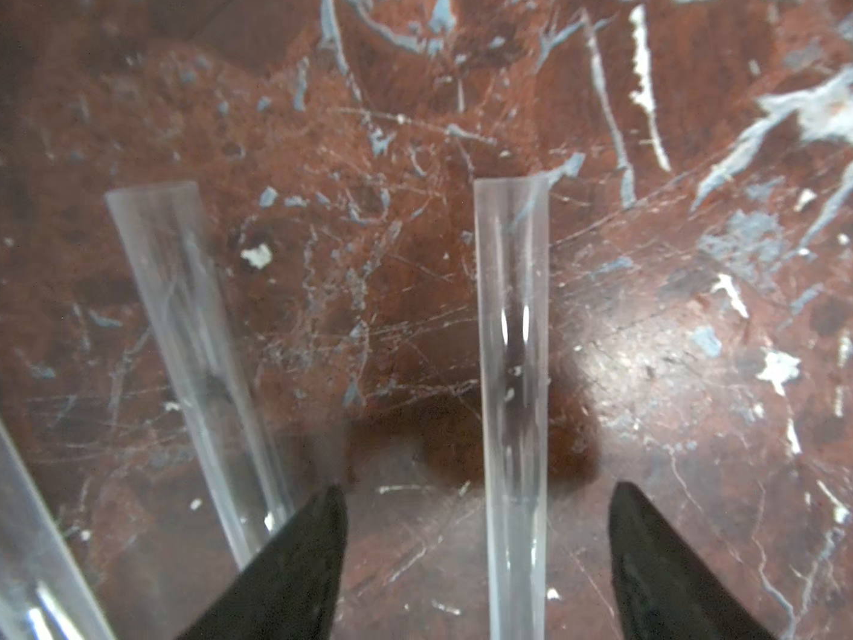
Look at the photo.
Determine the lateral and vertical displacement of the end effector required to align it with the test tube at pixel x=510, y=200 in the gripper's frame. right by 0.8 centimetres, then up by 6.1 centimetres
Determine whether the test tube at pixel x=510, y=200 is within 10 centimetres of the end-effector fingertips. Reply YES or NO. YES
